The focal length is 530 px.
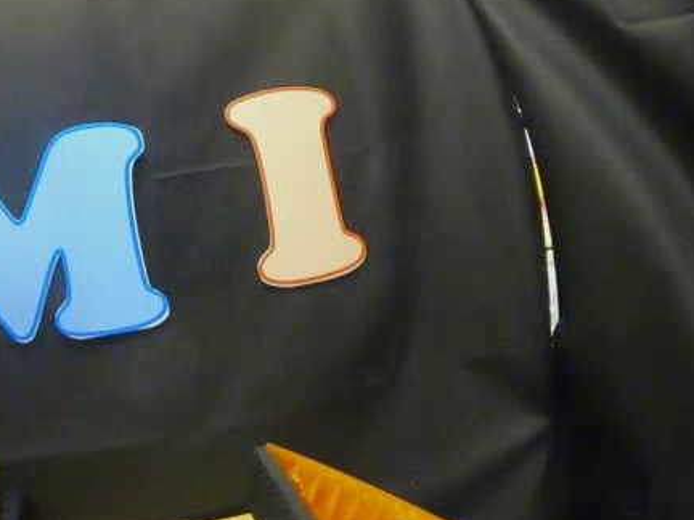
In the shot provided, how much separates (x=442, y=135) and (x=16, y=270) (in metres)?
0.679

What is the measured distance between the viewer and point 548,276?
34.19 inches

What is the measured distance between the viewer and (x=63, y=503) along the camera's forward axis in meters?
0.554

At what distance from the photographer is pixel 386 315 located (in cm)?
79.8

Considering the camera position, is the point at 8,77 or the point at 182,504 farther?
the point at 182,504

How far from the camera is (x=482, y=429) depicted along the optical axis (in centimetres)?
83.7

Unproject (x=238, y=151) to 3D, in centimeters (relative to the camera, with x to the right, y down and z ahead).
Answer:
(-14.3, -16.8, 68.2)

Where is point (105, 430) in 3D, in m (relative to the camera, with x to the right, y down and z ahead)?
(-0.295, 0.261, 0.584)

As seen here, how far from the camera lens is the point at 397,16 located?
2.704 ft

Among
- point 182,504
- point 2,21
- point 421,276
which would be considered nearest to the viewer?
point 2,21

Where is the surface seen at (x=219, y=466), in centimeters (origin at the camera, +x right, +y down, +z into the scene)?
(-15.6, 33.3, 66.6)

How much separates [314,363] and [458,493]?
397 millimetres

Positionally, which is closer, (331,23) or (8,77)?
(8,77)

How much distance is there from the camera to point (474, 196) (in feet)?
2.728

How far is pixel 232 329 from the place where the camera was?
26.55 inches

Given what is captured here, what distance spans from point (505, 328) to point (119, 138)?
0.688 m

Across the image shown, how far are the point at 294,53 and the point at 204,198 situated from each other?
0.301 meters

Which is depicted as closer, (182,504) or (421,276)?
(182,504)

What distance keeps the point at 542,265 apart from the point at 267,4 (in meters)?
0.656

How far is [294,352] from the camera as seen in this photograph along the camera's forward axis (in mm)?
721

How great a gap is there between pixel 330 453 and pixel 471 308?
335 mm

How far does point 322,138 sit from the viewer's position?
746 millimetres

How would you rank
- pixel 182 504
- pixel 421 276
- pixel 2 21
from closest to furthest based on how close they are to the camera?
pixel 2 21 < pixel 182 504 < pixel 421 276
